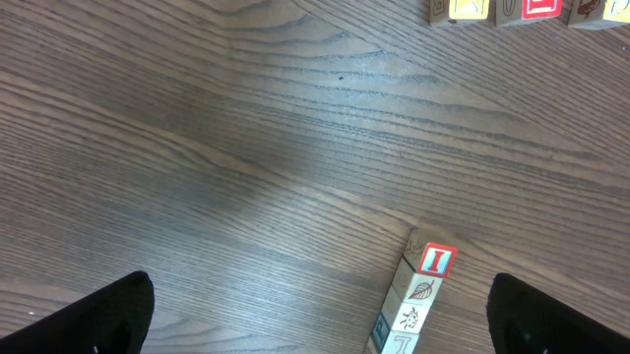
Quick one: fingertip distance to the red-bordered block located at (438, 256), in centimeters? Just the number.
21.2
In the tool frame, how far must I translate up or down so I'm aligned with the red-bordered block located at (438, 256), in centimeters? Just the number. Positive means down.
11.0
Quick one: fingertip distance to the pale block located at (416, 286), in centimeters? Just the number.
21.5
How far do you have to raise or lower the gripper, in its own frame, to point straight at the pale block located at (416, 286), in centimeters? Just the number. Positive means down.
13.8
